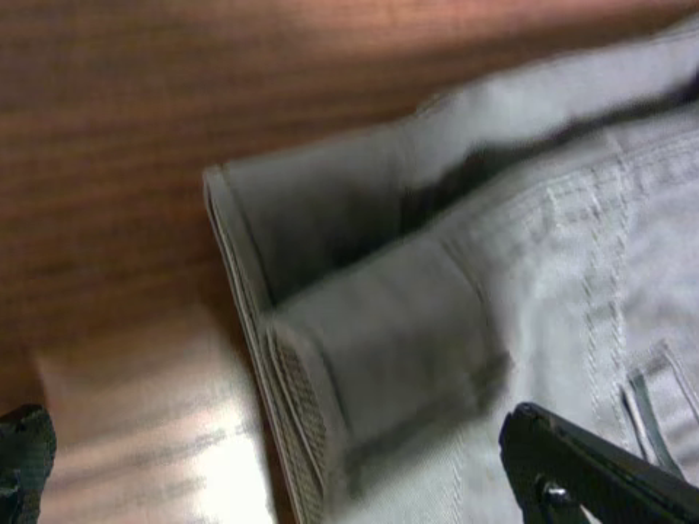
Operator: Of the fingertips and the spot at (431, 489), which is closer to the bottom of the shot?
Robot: The spot at (431, 489).
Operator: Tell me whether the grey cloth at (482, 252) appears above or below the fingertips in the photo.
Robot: Above.
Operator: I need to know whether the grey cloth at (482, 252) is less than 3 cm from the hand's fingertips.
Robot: No.
